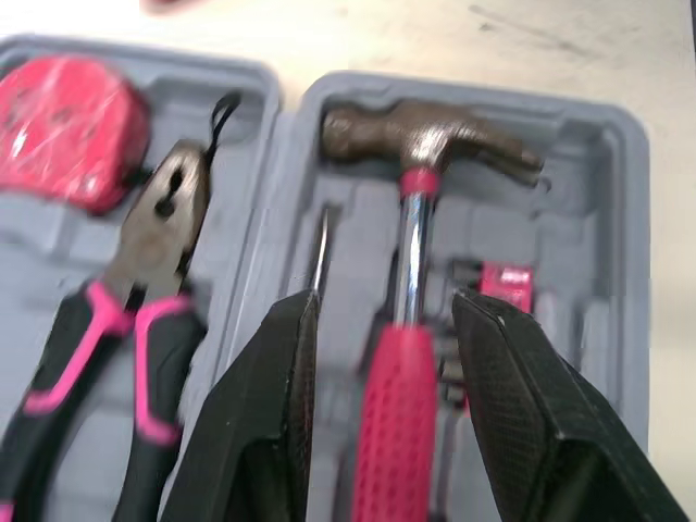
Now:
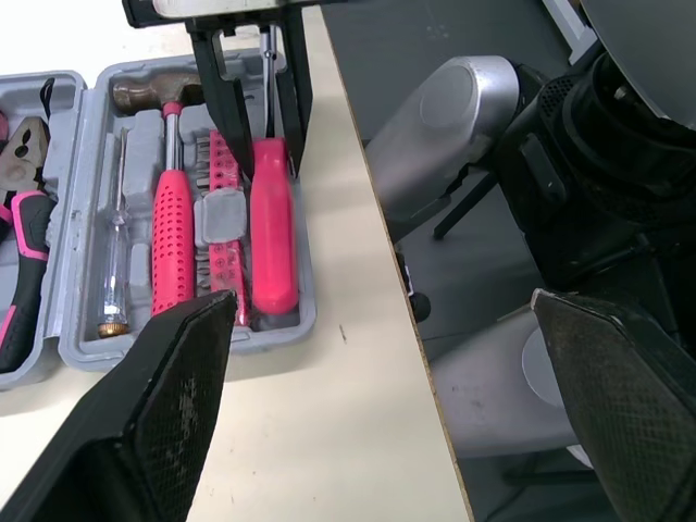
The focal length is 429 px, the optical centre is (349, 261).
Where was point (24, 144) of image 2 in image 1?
[171, 194]
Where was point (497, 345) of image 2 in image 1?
out of view
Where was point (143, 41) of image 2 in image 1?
[375, 15]
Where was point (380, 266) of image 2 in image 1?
out of view
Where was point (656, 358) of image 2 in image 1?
on the gripper
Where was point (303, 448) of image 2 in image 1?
out of view
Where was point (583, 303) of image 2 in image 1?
on the gripper
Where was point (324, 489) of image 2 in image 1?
out of view
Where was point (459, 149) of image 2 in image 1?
out of view
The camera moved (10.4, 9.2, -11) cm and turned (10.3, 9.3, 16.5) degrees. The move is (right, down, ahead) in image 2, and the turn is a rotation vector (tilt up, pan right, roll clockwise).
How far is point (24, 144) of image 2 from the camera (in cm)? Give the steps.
In image 1: (171, 194)
Lens distortion: small
Without the rotation = (171, 194) rotated by (-10.3, -9.3, -16.5) degrees = (82, 337)
Parallax in y = 337 − 144 = 193 px
Pixels from centre = 337 − 261 = 76 px
Depth = (focal length × move down − pixels from centre × move ahead) ÷ parallax = (429 × 9.2 − 76 × (-11)) ÷ 193 = (3946.8 − (-836)) ÷ 193 = 4782.8 ÷ 193 = 24.8 cm
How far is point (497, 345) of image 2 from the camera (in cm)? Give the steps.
In image 1: out of view, so can't triangulate
Estimated depth ≈ 30.7 cm
